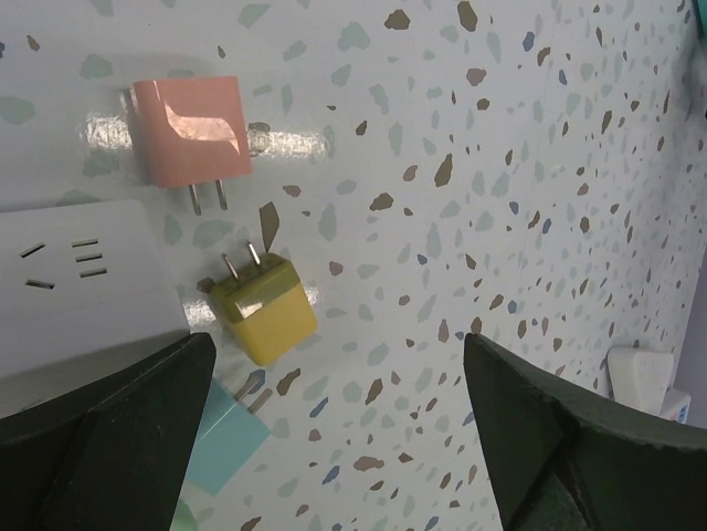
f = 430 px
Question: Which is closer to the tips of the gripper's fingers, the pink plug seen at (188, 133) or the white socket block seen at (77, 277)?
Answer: white socket block

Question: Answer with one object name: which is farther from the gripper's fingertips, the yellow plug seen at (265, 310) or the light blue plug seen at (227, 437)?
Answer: light blue plug

